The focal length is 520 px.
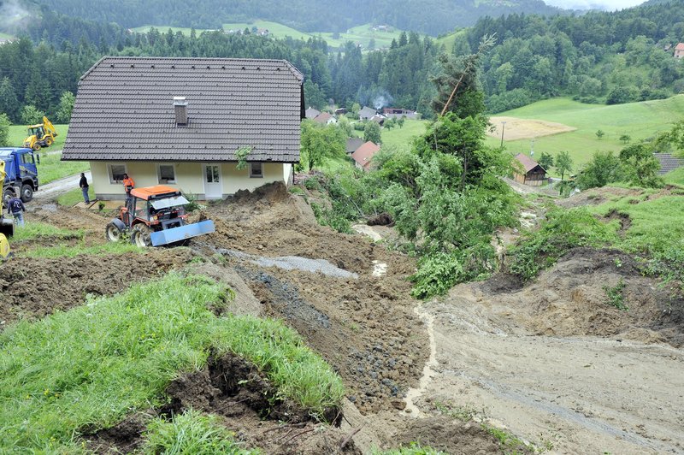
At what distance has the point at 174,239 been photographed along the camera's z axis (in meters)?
15.7

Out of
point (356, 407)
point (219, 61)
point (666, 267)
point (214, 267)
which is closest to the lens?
point (356, 407)

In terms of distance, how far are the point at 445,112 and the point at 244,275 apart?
21.7 meters

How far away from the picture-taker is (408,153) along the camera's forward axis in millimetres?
24828

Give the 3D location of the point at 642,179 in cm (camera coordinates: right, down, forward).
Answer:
(2058, -331, 3566)

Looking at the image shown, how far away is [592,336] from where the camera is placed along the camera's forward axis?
1323 centimetres

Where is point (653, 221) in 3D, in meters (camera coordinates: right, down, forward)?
(13.19, -0.27, 22.05)

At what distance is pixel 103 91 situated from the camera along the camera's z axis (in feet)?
86.7

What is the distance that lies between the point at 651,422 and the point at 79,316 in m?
10.7

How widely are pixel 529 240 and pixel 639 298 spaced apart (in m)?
4.67

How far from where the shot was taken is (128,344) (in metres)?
8.06

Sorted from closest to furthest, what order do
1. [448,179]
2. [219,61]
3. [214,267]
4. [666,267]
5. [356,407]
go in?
1. [356,407]
2. [214,267]
3. [666,267]
4. [448,179]
5. [219,61]

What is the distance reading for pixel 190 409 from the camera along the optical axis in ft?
21.3

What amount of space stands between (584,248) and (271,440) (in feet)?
45.9

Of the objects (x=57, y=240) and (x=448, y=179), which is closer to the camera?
(x=57, y=240)

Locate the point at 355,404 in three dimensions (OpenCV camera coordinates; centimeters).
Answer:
(25, 334, 984)

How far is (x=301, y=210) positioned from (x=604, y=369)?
1384 centimetres

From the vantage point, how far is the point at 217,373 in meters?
7.54

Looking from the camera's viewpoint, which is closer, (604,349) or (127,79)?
(604,349)

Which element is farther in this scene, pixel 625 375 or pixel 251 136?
pixel 251 136

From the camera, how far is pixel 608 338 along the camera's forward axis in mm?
12992

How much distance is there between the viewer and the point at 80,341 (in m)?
8.26

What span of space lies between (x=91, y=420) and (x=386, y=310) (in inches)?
374
